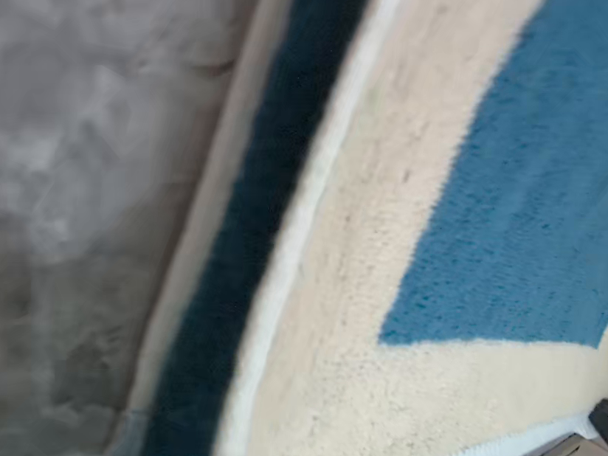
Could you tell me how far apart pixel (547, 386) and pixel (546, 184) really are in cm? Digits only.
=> 16.8
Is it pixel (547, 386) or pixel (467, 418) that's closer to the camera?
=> pixel (467, 418)
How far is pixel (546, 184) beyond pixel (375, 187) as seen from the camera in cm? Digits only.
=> 4.6
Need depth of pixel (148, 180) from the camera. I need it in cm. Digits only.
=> 8.1
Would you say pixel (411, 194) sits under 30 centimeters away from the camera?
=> yes
